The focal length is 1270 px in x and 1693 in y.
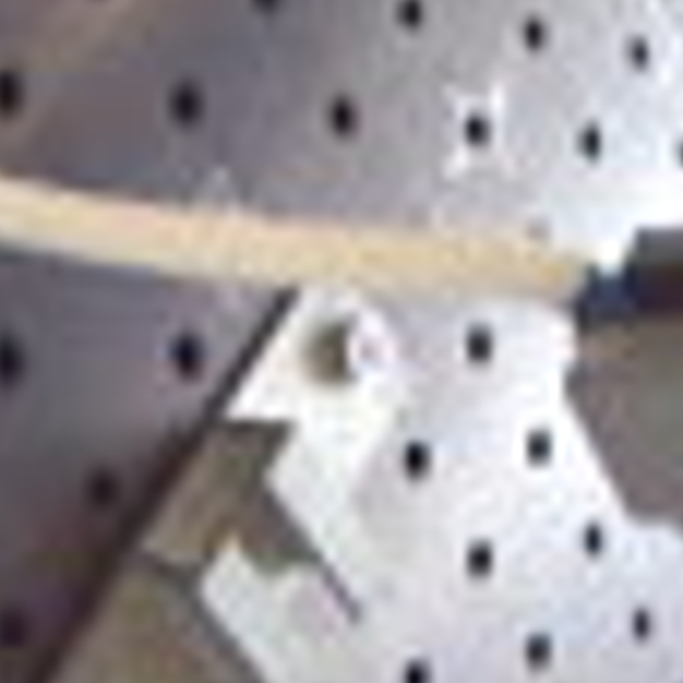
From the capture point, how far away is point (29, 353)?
21.1 cm

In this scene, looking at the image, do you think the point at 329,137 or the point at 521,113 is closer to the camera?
the point at 329,137

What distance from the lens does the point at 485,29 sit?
269mm

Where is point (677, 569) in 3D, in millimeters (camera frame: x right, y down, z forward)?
(84, 43, 307)

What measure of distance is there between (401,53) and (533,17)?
0.129 ft

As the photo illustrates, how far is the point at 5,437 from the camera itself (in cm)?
20.9

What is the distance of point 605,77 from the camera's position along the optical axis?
0.29 meters

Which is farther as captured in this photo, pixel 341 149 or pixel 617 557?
pixel 617 557

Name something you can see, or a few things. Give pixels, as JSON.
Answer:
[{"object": "cable", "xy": [5, 185]}]

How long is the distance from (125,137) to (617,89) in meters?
0.13

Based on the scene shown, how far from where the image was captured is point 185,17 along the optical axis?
228 millimetres

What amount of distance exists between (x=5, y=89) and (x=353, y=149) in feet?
0.23

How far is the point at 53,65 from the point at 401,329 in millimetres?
83

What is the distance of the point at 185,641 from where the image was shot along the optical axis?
220 mm

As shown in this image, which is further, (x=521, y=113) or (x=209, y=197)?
(x=521, y=113)

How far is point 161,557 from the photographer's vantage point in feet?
0.70

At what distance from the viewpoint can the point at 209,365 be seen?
231 millimetres

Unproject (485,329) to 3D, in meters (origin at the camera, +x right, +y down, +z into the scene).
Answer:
(0.031, -0.002, 0.271)
